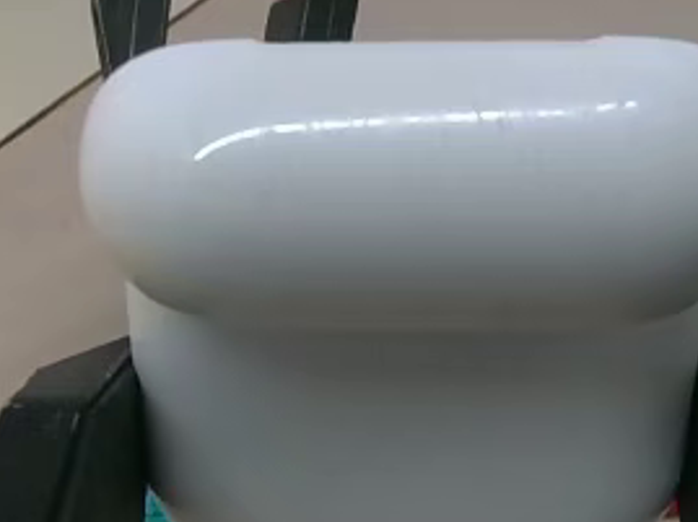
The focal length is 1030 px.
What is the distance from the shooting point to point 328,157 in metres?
0.07

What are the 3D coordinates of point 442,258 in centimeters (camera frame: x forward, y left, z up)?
(7.3, -0.6, 0.0)

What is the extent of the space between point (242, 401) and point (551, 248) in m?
0.03

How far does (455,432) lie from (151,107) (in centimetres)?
3.7

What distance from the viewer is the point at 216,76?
0.08 m

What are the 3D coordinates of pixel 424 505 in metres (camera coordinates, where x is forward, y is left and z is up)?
(0.089, -0.006, -0.021)

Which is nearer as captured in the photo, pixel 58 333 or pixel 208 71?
pixel 208 71

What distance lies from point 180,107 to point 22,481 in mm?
29

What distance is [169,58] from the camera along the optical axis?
7.9 cm

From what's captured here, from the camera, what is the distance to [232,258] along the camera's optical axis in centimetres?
7.3

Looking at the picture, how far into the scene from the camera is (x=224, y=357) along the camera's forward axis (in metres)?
0.09

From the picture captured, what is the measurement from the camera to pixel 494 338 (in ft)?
0.28

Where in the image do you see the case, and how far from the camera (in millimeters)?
(424,312), 76 millimeters

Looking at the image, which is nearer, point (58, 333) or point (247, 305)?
point (247, 305)

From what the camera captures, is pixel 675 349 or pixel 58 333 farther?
pixel 58 333

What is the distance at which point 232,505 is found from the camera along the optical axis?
0.295 feet

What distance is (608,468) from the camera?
0.286 ft

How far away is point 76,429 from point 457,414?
31 mm
